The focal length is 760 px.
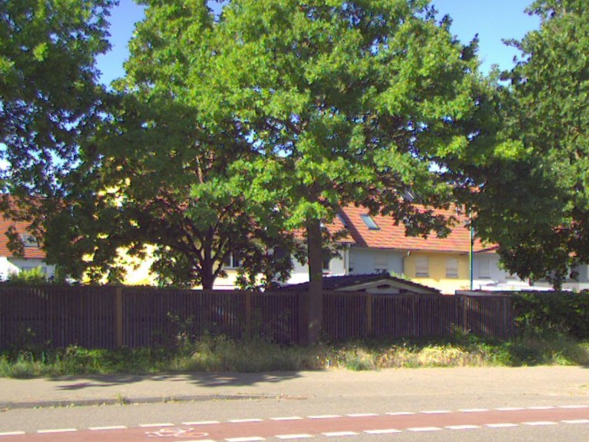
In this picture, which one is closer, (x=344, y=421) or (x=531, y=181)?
(x=344, y=421)

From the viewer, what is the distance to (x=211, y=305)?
22.0 meters

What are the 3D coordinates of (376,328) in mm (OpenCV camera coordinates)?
(2517, 3211, 23252)

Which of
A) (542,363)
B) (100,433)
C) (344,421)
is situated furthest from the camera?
(542,363)

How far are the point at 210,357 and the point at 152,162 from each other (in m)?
4.88

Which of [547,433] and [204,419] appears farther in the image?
[204,419]

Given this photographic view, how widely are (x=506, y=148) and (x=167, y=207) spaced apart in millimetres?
13611

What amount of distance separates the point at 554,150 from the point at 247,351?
1144cm

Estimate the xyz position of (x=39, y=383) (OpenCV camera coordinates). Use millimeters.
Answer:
(-4931, 3013, 14189)

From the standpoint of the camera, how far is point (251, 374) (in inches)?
659

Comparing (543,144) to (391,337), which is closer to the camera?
(391,337)

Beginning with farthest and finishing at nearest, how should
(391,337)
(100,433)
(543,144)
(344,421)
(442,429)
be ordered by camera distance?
1. (543,144)
2. (391,337)
3. (344,421)
4. (442,429)
5. (100,433)

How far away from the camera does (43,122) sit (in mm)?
17596

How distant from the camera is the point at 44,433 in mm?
9242

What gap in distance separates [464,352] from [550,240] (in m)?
14.4

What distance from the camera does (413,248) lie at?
50915 mm

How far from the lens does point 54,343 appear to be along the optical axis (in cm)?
1828

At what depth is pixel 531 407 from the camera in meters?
12.6

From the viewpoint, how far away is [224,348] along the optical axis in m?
19.2

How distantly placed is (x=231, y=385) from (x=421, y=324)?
11200 millimetres

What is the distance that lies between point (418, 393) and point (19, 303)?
10.6 metres

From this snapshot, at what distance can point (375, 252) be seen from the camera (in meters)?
49.0

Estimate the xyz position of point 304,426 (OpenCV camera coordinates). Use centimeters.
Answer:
(13, 270, 1016)
